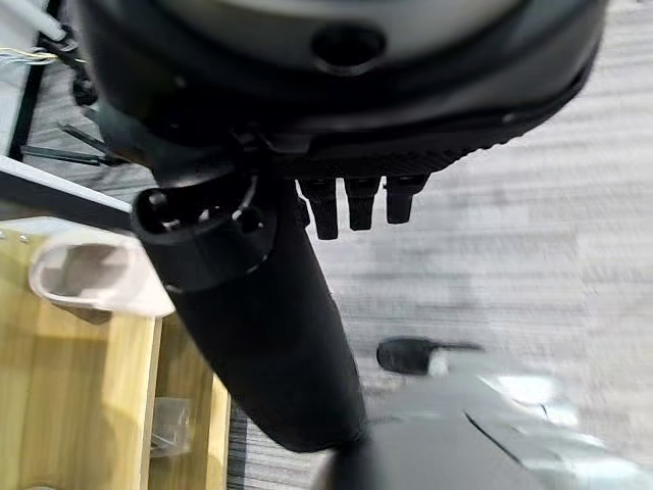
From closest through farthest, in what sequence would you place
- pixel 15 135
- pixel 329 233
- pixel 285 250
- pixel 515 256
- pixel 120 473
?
1. pixel 285 250
2. pixel 329 233
3. pixel 120 473
4. pixel 515 256
5. pixel 15 135

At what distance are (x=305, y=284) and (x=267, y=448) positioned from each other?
2.185ft

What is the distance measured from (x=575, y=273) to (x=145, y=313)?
66.7 cm

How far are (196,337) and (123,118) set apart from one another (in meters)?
0.047

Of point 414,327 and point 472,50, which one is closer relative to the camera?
point 472,50

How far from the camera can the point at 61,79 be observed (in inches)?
38.45

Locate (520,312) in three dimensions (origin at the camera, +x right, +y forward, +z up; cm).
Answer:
(34.3, 54.3, -10.5)

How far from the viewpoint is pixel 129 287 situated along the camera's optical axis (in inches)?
14.49

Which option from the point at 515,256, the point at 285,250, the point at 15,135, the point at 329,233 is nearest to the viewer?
the point at 285,250

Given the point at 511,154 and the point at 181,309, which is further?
the point at 511,154

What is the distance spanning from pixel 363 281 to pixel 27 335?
0.532 m

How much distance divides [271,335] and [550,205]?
0.656 metres

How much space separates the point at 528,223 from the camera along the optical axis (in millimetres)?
568

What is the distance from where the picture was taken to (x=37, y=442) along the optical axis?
1.373 ft

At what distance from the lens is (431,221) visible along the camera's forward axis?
24.09 inches

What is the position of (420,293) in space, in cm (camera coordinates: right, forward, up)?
(18.2, 58.9, -7.7)

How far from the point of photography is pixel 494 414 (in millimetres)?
133

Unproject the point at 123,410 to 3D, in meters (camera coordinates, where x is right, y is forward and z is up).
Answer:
(-0.249, 0.381, -0.195)

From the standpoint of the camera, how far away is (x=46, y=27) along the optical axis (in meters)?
0.944

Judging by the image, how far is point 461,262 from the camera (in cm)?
58.2

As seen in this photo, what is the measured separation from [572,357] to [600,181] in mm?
314

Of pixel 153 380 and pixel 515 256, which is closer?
pixel 153 380

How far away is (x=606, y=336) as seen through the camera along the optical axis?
1.657 feet
